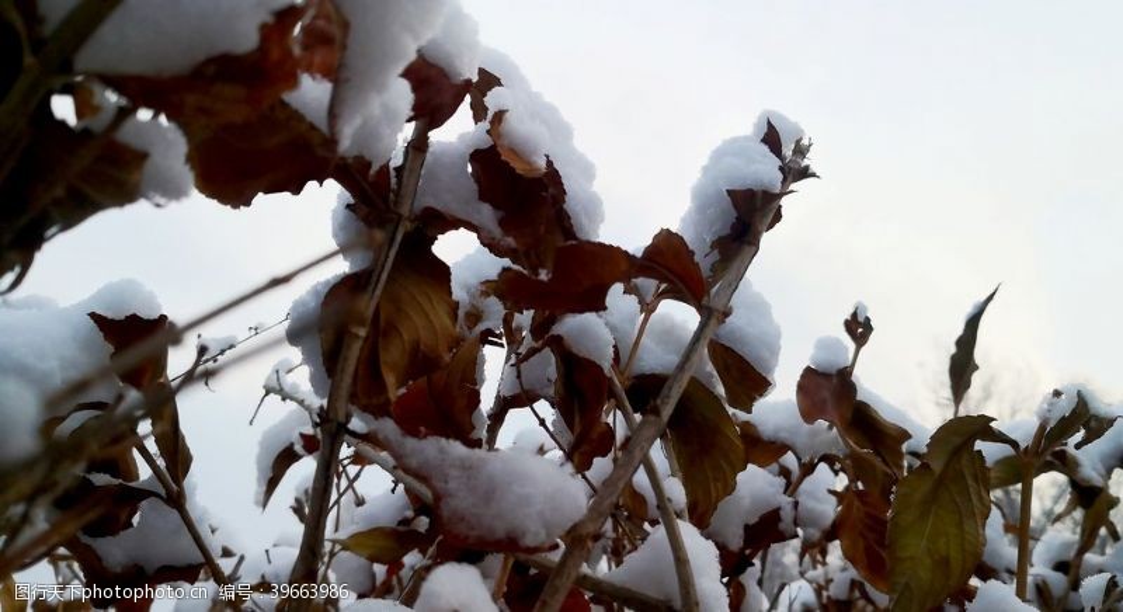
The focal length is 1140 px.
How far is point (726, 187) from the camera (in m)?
0.433
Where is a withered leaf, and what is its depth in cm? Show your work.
Location: (395, 324)
Endpoints: (357, 406), (431, 240)
Apparent size = √((431 − 357)² + (406 − 240)²) = 182 px
Real size ≈ 5.9 cm
Distance from the camera = focal length × real size ÷ apparent size = 1140 × 5.9 ÷ 182 = 37.0 cm
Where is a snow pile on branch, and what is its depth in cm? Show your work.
Location: (492, 489)
Endpoints: (371, 430), (576, 520)
Apparent size = √((576 − 371)² + (520 − 430)²) = 224 px
Real size ≈ 7.1 cm
Distance from the camera = focal length × real size ÷ apparent size = 1140 × 7.1 ÷ 224 = 36.1 cm
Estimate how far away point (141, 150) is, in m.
0.271
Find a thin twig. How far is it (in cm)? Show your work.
Location: (348, 369)
Endpoints: (294, 609), (420, 121)
Apparent size = √((420 − 294)² + (609 − 121)²) = 504 px
Real size ≈ 15.5 cm
Distance from the camera = focal length × real size ÷ apparent size = 1140 × 15.5 ÷ 504 = 35.1 cm
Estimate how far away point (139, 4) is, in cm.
26.7
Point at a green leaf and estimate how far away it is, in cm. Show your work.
Location: (966, 353)
Endpoints: (956, 409), (995, 287)
Apparent size = √((995 − 956)² + (409 − 287)²) = 128 px
Real size ≈ 5.6 cm
Distance from the camera = focal length × real size ÷ apparent size = 1140 × 5.6 ÷ 128 = 49.9 cm
